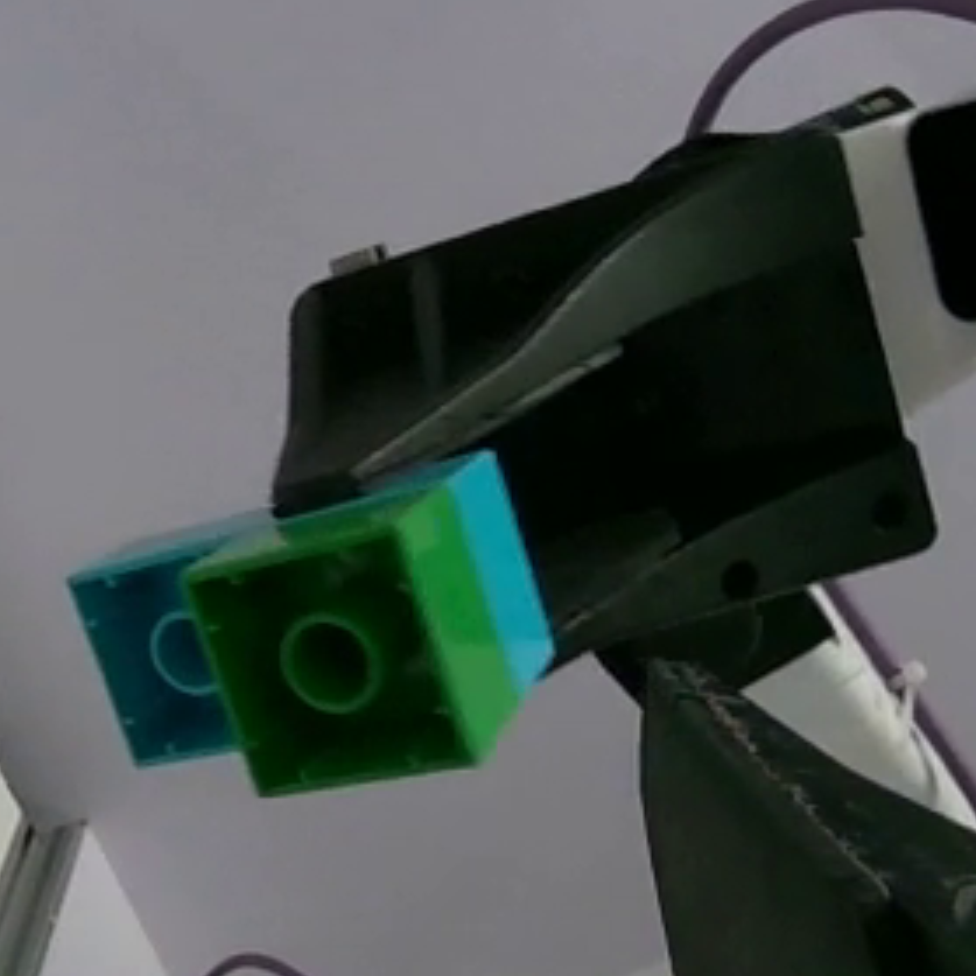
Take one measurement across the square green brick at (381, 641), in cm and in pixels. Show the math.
Actual span: about 3.5 cm
Endpoints: (223, 695), (489, 606)
Span in the image = sqrt((489 - 223)^2 + (695 - 606)^2) = 280 px
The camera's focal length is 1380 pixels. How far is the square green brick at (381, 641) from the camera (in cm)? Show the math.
Depth = focal length * actual span / span in the image = 1380 * 3.5 / 280 = 17.2 cm
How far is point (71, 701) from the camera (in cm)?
81.8
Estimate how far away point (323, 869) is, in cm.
87.5
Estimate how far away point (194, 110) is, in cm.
69.3
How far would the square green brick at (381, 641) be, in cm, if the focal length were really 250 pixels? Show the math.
Depth = focal length * actual span / span in the image = 250 * 3.5 / 280 = 3.1 cm
